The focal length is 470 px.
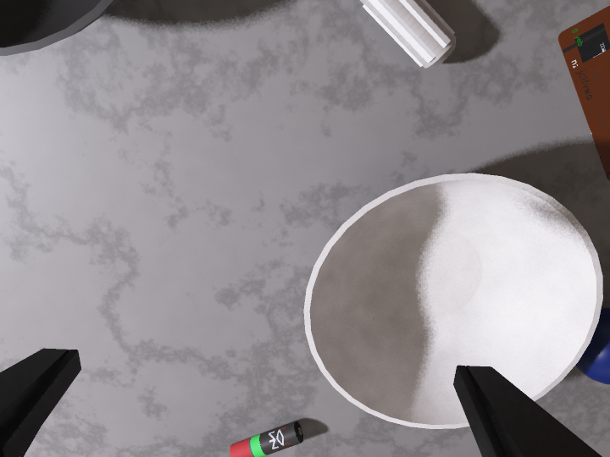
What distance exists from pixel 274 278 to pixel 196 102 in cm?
11.0

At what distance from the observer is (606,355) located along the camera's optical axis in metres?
0.248

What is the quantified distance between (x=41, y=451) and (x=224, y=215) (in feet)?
0.766

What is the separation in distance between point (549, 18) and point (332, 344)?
198mm

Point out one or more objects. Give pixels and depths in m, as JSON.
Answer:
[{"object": "ball", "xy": [598, 351], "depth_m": 0.250}, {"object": "battery", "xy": [268, 442], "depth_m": 0.311}, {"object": "bowl", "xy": [451, 295], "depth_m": 0.276}]

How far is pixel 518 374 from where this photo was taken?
259 millimetres

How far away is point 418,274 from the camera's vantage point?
0.892 ft

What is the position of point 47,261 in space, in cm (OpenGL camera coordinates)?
(-15.5, -2.0, -28.0)

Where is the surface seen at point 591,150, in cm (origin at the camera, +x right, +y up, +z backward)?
(15.2, 4.2, -24.7)

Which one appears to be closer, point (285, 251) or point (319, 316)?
point (319, 316)

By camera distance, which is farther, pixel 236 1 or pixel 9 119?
pixel 9 119

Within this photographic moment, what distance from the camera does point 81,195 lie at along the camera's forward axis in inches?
10.41

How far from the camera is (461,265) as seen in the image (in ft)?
0.882

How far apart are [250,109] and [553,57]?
0.154 m

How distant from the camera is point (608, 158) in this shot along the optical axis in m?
0.247

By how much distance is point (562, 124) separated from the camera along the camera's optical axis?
0.242 meters

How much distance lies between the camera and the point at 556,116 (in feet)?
0.790

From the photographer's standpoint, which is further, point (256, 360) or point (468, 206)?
point (256, 360)
